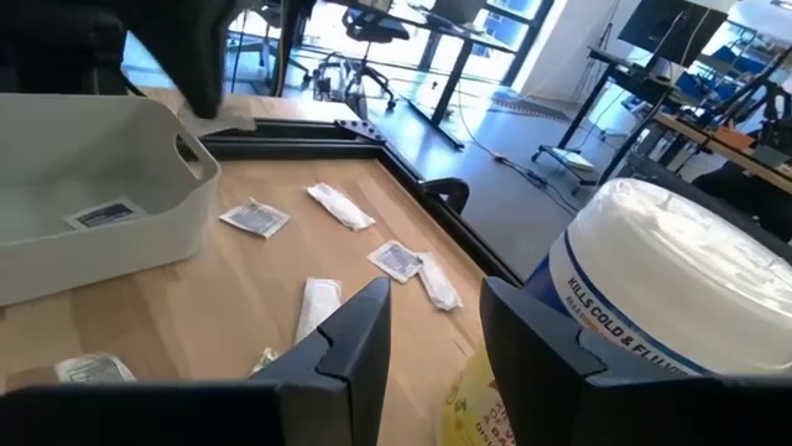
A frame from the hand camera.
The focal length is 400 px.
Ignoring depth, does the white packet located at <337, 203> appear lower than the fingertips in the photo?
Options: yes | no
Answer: no
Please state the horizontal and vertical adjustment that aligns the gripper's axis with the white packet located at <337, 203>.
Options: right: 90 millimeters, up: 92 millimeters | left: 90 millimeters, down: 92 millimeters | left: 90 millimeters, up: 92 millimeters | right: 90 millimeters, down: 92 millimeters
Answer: left: 90 millimeters, down: 92 millimeters
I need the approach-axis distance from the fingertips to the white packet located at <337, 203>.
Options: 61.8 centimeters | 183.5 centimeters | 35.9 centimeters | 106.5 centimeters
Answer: 35.9 centimeters
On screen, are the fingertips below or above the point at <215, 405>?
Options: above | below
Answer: above
